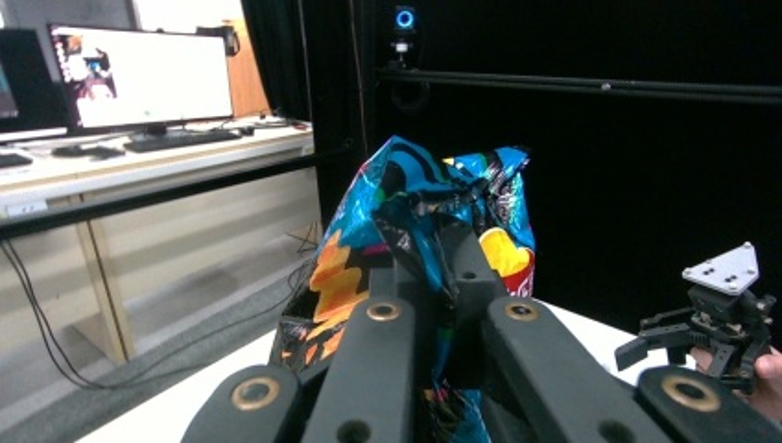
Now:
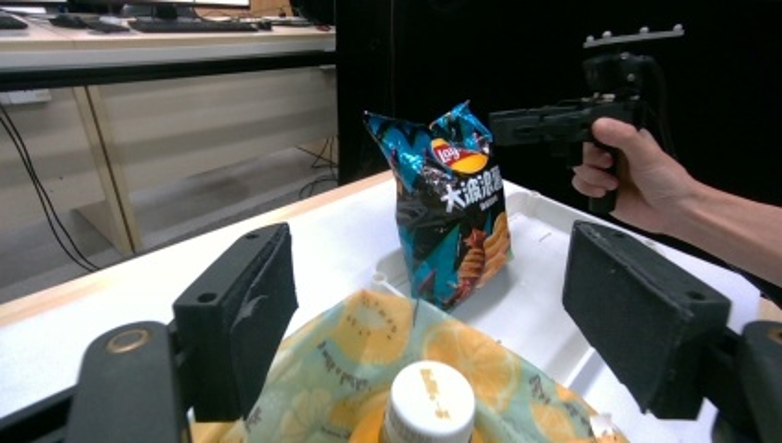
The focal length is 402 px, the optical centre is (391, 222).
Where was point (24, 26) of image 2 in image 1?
[30, 162]
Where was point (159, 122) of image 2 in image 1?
[152, 232]
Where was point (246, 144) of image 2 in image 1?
[234, 241]
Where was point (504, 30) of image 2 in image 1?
[463, 123]
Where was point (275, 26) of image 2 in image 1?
[257, 130]
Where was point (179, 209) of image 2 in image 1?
[171, 309]
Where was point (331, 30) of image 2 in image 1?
[308, 128]
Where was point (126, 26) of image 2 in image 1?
[121, 149]
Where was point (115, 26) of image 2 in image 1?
[112, 151]
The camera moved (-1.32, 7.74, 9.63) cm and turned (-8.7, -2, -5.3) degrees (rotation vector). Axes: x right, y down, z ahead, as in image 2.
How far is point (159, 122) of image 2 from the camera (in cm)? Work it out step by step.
Match in image 1: (152, 232)
Lens distortion: small
Corrected for the turn = (152, 232) rotated by (8.7, 2, 5.3) degrees = (171, 150)
Shift in y = 150 - 122 = 28 px
Pixels from centre = 150 - 222 = -72 px
Depth = (focal length * move down - pixels from centre * move ahead) / shift = (402 * 7.74 - (-72) * 9.63) / 28 = (3111.48 - (-693.36)) / 28 = 3804.84 / 28 = 135.9 cm
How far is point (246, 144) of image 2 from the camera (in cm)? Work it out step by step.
Match in image 1: (234, 241)
Lens distortion: small
Corrected for the turn = (234, 241) rotated by (8.7, 2, 5.3) degrees = (251, 166)
Shift in y = 166 - 144 = 22 px
Pixels from centre = 166 - 222 = -56 px
Depth = (focal length * move down - pixels from centre * move ahead) / shift = (402 * 7.74 - (-56) * 9.63) / 22 = (3111.48 - (-539.28)) / 22 = 3650.76 / 22 = 165.9 cm
